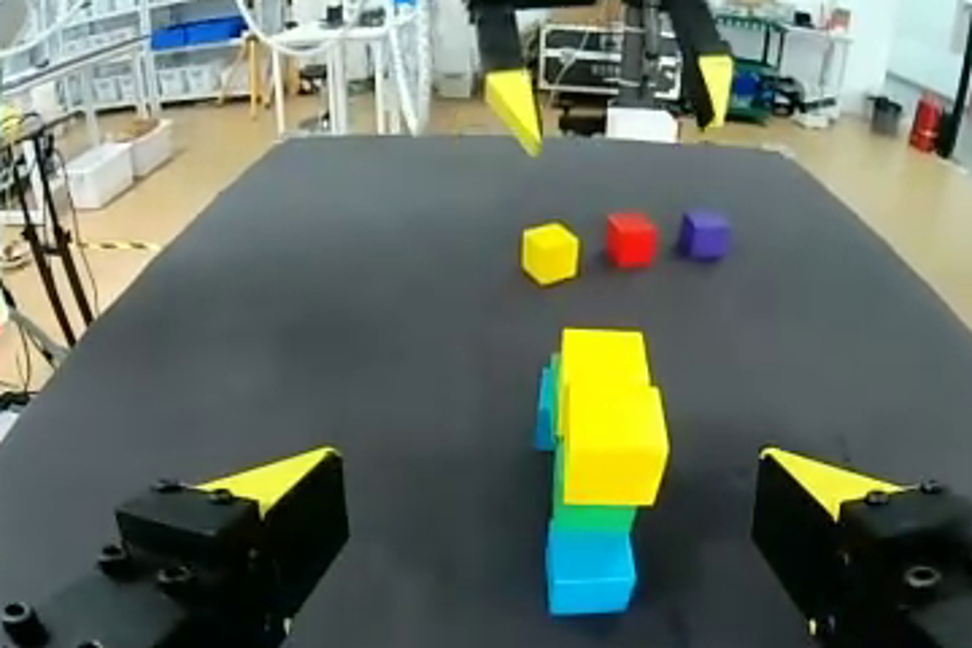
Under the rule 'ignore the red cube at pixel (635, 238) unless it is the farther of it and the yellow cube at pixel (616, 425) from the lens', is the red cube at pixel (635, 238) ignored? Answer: no
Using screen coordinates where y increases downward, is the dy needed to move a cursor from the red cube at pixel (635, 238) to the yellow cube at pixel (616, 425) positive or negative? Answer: positive
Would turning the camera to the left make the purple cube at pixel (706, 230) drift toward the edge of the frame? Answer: yes
